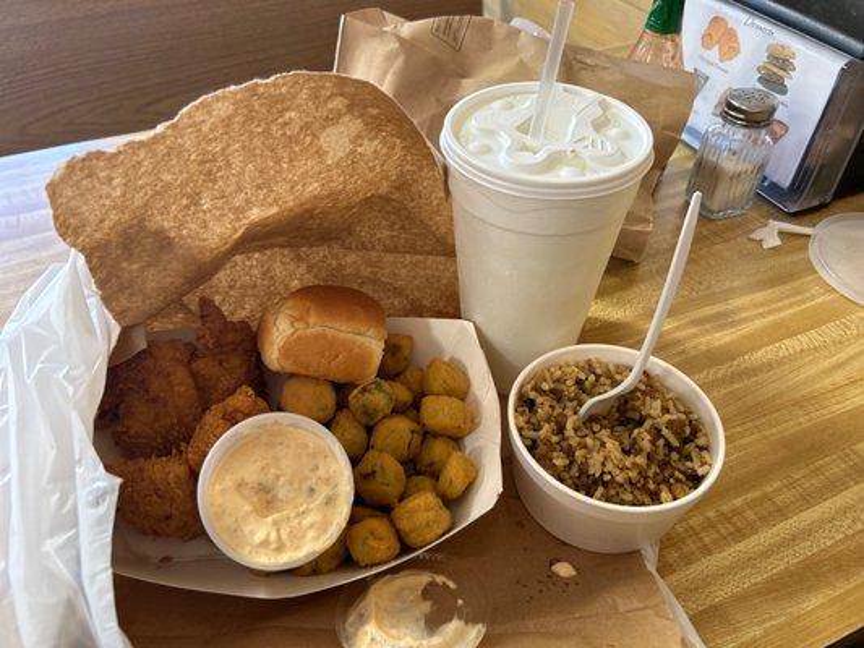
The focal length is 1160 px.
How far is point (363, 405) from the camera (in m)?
0.606
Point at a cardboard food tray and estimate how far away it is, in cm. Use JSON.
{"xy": [282, 584], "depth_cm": 55.1}
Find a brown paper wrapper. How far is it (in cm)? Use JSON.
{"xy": [265, 203], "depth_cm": 61.9}
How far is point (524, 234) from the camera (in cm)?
58.4
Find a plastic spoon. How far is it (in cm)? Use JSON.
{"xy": [657, 319], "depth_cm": 57.3}
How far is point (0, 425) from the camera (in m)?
0.537
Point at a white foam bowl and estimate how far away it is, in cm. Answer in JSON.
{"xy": [595, 512], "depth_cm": 55.4}
